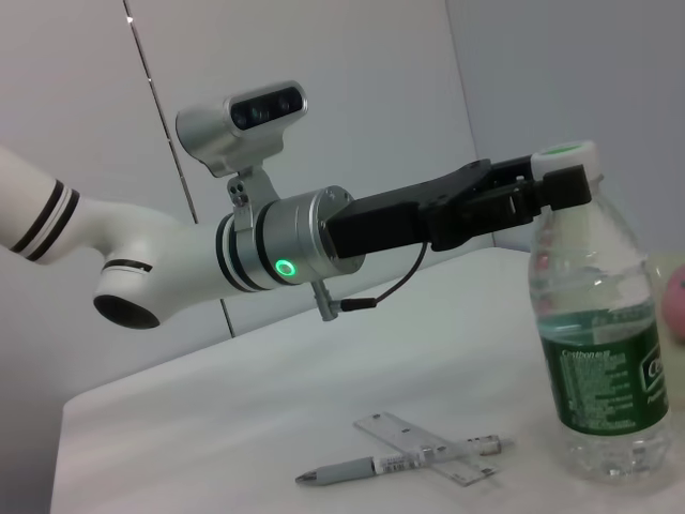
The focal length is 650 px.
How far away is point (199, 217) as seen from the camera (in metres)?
0.81

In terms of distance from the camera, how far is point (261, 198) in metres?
0.42

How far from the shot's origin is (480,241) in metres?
0.93

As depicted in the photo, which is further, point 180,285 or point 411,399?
point 411,399

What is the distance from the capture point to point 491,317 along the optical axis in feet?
2.16

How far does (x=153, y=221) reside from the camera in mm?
467

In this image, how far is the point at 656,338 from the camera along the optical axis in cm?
34.7

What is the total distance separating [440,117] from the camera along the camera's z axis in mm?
892

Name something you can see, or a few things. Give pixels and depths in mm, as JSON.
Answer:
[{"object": "bottle", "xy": [599, 353], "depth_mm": 337}]

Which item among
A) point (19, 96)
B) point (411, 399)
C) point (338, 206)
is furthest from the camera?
point (19, 96)

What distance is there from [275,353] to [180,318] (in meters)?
0.17

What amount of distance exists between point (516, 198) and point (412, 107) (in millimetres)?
568

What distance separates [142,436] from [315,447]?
19.8 centimetres

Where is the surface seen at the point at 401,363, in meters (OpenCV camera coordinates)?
(0.049, 0.098, 0.605)

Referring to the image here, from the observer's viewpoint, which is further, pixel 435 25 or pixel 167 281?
pixel 435 25

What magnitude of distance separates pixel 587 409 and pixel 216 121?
0.869 ft

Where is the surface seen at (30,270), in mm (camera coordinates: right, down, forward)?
(-366, 13, 751)

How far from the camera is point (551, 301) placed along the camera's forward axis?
34.6 centimetres
